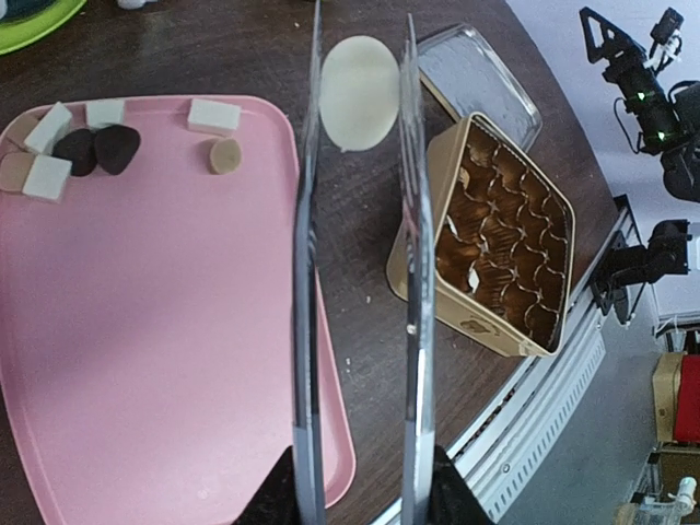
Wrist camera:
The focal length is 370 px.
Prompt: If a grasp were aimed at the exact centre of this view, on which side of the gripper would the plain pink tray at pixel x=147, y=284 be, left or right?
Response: left

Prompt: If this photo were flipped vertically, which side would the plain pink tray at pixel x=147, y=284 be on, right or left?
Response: left

